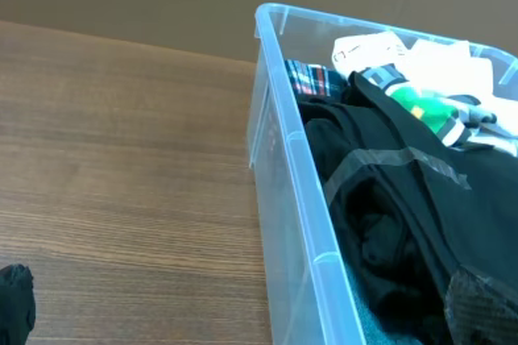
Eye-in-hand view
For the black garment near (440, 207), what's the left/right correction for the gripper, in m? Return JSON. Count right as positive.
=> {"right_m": 0.092}
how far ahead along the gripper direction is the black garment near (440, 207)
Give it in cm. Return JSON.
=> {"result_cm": 9.2}
